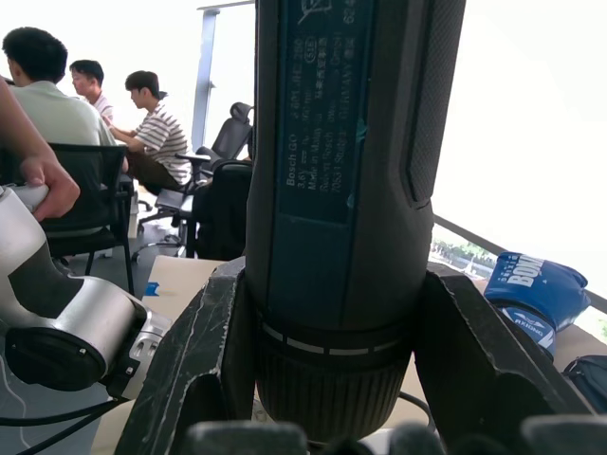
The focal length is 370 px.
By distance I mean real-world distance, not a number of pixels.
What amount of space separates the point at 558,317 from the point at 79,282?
0.688 m

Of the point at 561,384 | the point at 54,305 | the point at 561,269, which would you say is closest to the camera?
the point at 561,384

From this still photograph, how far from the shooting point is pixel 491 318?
0.212 feet

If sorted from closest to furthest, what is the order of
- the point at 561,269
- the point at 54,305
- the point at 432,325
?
the point at 432,325, the point at 54,305, the point at 561,269

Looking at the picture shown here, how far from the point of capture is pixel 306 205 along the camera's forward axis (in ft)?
0.211

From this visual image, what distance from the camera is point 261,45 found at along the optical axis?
0.062 m

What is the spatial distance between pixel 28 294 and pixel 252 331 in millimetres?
249

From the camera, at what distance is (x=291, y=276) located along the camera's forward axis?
0.070 m

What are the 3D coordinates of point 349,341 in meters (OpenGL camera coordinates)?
(0.008, -0.023, -0.072)

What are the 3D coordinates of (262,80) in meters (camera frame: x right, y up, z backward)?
(-0.007, 0.024, -0.063)

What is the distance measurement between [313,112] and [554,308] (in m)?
0.711

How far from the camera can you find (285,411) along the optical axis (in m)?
0.084

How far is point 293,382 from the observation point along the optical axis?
0.258 feet

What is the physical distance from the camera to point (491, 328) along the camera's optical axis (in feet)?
0.205

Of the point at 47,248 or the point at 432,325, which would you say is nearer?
the point at 432,325

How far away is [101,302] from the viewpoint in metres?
0.279

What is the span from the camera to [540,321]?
1.905 ft

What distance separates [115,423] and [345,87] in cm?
36.3

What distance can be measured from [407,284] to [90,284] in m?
0.285

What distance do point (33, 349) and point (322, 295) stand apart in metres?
0.274

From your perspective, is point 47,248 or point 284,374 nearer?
point 284,374

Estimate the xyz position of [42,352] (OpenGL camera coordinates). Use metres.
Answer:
(-0.180, -0.088, -0.254)

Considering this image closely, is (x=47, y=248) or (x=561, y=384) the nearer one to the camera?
(x=561, y=384)
